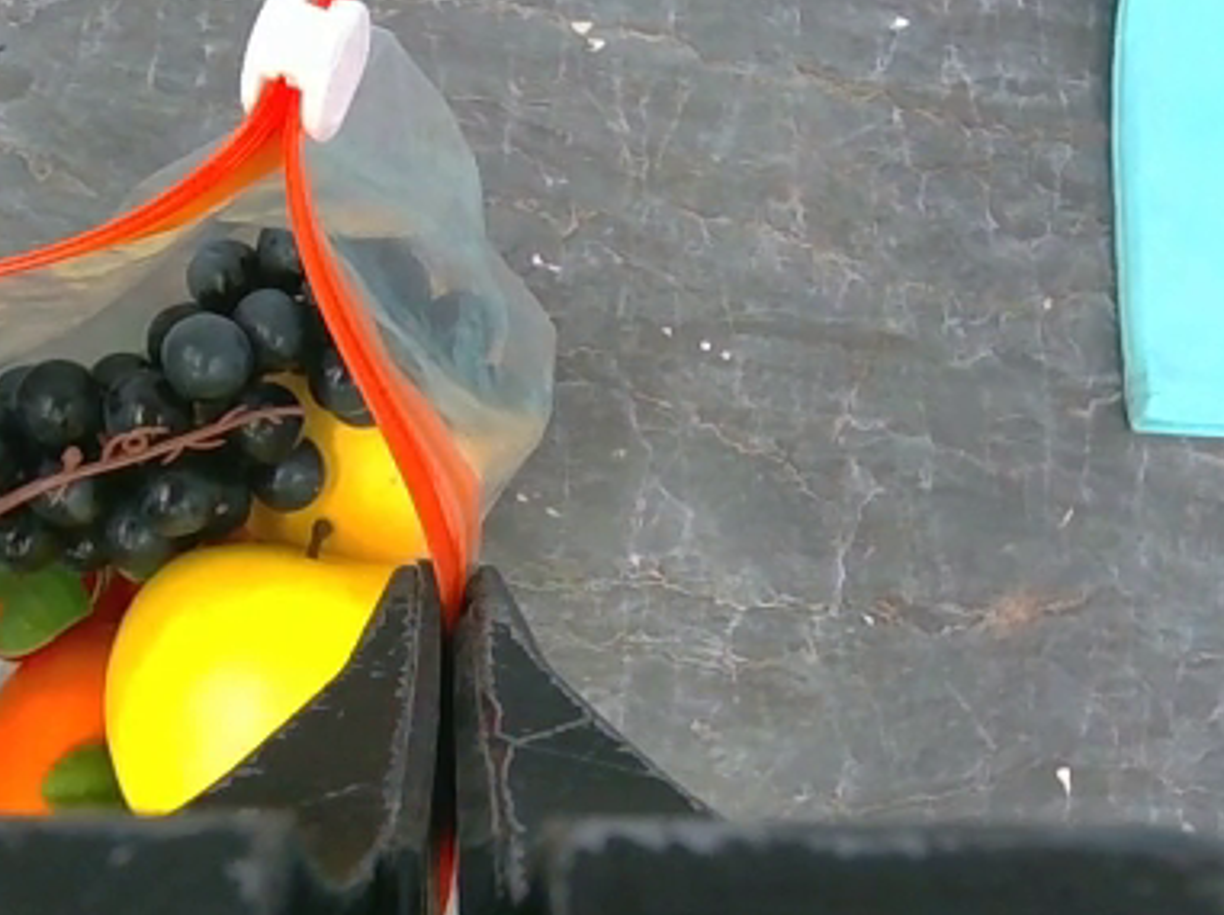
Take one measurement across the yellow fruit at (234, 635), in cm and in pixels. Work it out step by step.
Actual span ≈ 5.9 cm
Edges: (110, 746), (322, 558)
Apparent span = √((322 − 110)² + (746 − 558)²) = 283 px
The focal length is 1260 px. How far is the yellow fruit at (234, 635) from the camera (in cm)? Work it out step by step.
Depth = focal length × actual span ÷ apparent span = 1260 × 5.9 ÷ 283 = 26.3 cm
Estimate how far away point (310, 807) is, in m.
0.08
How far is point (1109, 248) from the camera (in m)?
0.43
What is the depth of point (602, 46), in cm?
40.7
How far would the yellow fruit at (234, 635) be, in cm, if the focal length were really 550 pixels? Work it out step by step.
Depth = focal length × actual span ÷ apparent span = 550 × 5.9 ÷ 283 = 11.5 cm
